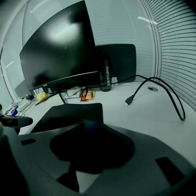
please estimate depth for the dark bottle seen at x=104, y=77
A: 27 cm B: 54 cm C: 105 cm D: 206 cm
-> A
Along the viewing direction, how far away is the spot at pixel x=123, y=105?
A: 10 cm B: 20 cm
-> B
Depth of the spot at pixel x=46, y=83 from the viewer?
A: 48 cm B: 24 cm C: 34 cm
-> B
